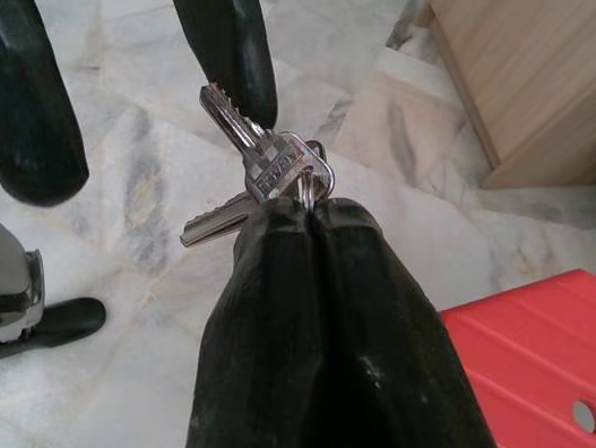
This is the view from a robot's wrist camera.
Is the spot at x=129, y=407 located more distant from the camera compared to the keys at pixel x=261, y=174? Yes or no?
yes

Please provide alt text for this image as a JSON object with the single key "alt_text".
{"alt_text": "Silver keys on a ring held by dark gripper fingers over a marble-patterned floor"}

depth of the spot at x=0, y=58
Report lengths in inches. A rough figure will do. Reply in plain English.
Maybe 3 in.

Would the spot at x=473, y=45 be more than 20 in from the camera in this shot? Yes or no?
yes

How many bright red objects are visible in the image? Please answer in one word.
One

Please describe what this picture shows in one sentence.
Dark gripper fingers hold a metal ring with silver keys above a pale marble-patterned floor, with a red object and a light wooden panel nearby.

